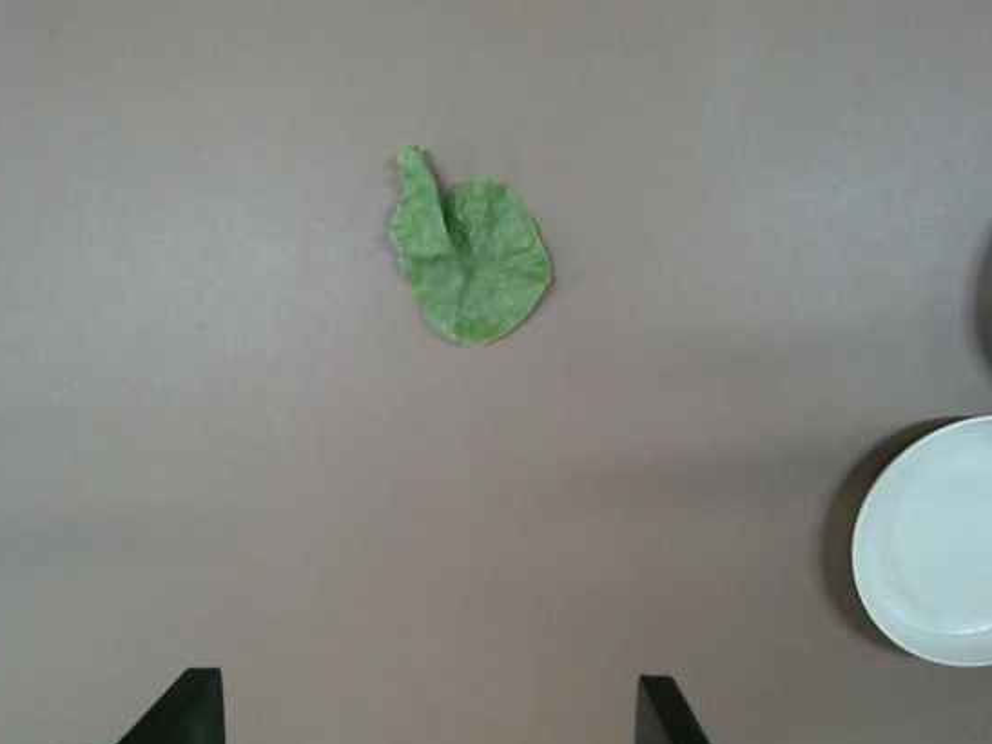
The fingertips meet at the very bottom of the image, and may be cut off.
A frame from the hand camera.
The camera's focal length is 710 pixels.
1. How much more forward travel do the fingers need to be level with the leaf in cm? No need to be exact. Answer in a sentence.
The along-axis distance from the fingertips to the leaf works out to 36 centimeters.
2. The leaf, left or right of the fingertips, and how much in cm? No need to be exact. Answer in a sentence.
The left/right displacement of the leaf relative to the tool tip is 1 centimeter to the right.
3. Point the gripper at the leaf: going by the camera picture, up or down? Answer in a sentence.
In image space, the end effector points at the leaf after moving up.
